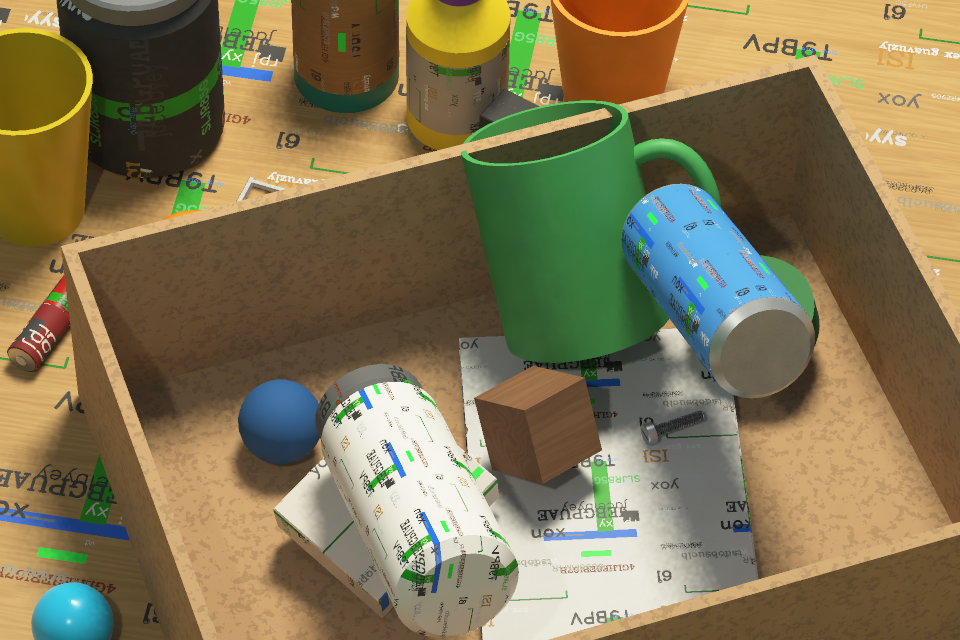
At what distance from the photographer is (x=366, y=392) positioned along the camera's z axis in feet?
5.797

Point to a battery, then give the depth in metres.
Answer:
[41,330], 1.908 metres

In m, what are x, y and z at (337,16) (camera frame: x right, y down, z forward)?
(-0.076, -0.162, 1.967)

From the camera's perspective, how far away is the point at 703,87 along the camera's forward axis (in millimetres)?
1882

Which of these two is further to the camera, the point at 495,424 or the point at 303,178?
the point at 303,178

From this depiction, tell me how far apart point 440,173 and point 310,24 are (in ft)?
0.547

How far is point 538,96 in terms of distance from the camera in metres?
2.037

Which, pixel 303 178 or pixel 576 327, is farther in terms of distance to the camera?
pixel 303 178

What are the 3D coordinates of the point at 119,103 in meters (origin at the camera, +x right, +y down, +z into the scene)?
(-0.189, -0.114, 1.943)

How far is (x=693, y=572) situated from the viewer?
1.823 m

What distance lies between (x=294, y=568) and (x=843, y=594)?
0.287 m

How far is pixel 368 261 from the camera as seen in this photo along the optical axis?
189.1 cm

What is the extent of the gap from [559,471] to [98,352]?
236 millimetres

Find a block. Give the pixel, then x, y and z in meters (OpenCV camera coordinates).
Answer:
[538, 424], at (0.029, 0.051, 1.814)

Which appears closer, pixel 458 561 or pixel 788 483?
pixel 458 561

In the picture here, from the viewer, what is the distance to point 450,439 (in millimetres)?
1754

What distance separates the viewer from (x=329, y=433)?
5.805ft

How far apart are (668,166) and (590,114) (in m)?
0.067

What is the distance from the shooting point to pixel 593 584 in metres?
1.818
